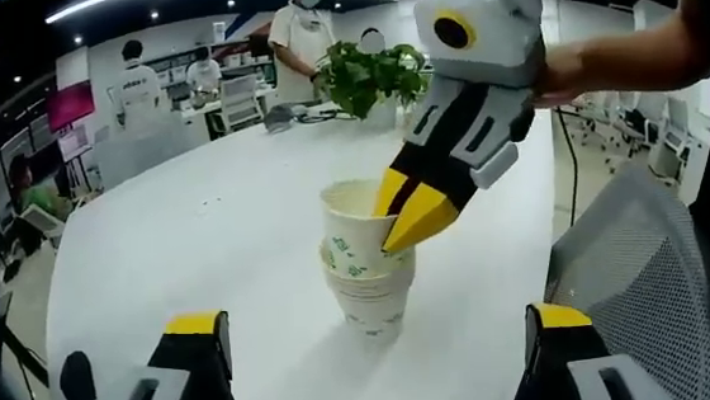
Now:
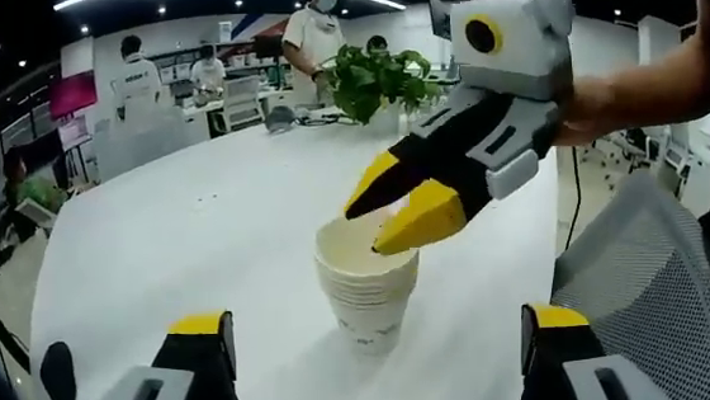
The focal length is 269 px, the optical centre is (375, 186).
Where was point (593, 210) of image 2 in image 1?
[590, 195]
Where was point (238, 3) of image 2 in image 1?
[231, 3]
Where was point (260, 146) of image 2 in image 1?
[260, 146]
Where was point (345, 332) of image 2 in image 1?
[353, 326]
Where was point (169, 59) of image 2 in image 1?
[164, 62]
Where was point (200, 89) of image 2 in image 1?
[197, 91]
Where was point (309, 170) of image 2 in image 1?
[310, 168]
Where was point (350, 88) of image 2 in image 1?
[347, 84]
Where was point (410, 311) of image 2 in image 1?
[411, 301]
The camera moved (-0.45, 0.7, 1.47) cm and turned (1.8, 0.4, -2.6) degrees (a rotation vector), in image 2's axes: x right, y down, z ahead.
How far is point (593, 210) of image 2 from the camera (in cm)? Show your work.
Same point in image 1: (590, 195)
Lens distortion: too large to triangulate
Estimated depth ≈ 185.3 cm
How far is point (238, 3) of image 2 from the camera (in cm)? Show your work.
Same point in image 1: (231, 3)
Lens distortion: too large to triangulate
Estimated depth ≈ 394.2 cm
